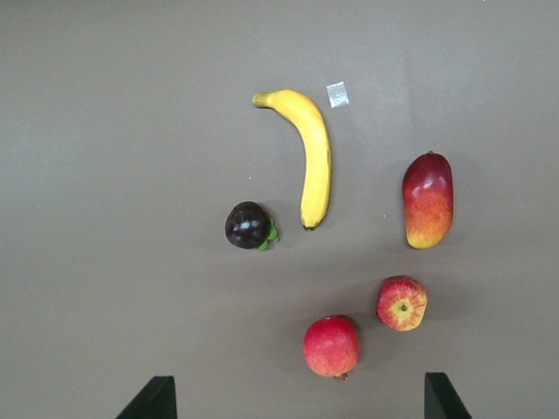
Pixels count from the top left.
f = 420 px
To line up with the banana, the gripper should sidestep left.
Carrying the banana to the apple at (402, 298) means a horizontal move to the right in the frame.
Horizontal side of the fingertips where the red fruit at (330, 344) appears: right
